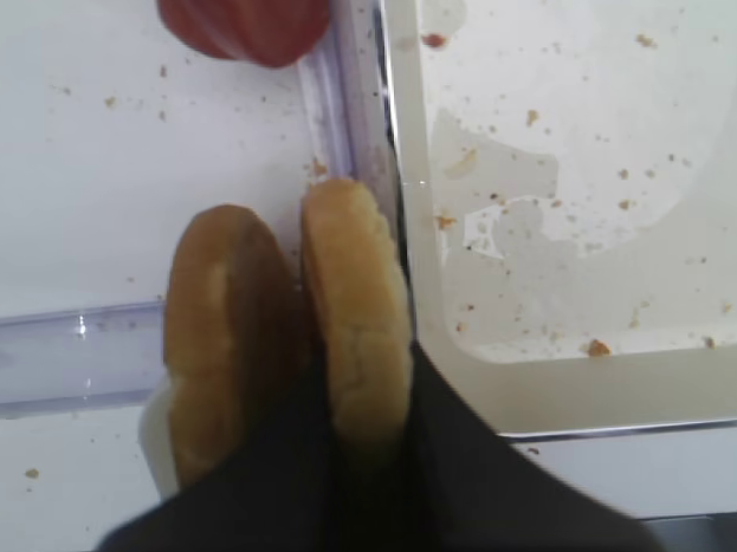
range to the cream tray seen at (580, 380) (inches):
7.0
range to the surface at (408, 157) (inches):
6.3
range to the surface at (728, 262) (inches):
6.7
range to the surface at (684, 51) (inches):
5.8
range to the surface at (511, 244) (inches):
6.7
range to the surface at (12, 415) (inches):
7.9
